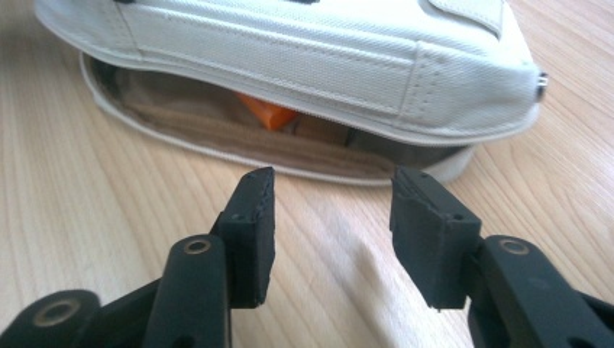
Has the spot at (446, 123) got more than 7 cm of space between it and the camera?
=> Yes
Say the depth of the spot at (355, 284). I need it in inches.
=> 5.1 in
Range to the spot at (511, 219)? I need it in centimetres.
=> 14.1 cm
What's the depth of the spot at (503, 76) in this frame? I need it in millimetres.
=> 110 mm
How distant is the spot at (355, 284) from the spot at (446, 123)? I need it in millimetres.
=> 74 mm
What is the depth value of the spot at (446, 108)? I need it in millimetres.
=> 118 mm
